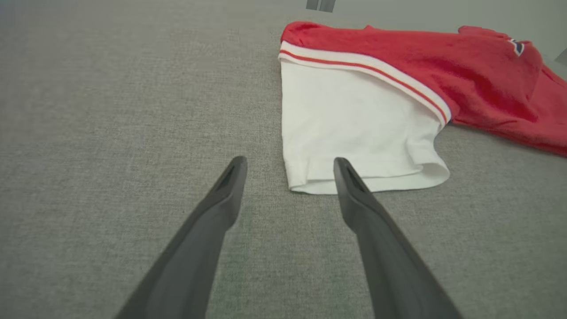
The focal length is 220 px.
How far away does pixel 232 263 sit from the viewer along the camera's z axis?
0.380ft

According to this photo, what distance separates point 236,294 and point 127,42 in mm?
246

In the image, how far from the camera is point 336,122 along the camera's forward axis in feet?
0.540

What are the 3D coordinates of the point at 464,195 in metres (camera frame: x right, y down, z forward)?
(0.136, 0.032, 0.157)

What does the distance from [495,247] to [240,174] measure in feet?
0.589

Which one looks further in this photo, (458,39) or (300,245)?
(458,39)

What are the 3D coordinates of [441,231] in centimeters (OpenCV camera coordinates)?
(10.6, 5.2, 14.1)

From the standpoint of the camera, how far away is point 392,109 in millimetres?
172

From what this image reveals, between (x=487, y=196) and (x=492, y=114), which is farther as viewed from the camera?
(x=492, y=114)

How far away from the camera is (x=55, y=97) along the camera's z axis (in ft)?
0.519

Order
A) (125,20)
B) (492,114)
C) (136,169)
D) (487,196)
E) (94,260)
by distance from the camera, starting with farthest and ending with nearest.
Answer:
1. (125,20)
2. (492,114)
3. (487,196)
4. (136,169)
5. (94,260)

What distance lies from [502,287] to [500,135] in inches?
5.43

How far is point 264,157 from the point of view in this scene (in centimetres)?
15.1

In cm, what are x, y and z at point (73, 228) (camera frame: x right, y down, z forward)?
(-11.4, 4.2, 11.3)

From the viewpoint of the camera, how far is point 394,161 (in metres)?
0.156

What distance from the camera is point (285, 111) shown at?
6.76 inches

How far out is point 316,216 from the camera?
0.135 meters

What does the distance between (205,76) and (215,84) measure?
0.048ft

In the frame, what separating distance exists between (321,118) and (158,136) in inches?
4.65

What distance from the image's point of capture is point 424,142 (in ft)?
0.537

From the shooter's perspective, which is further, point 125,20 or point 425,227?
point 125,20

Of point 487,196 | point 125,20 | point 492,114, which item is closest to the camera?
point 487,196

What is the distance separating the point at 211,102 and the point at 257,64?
2.64 inches
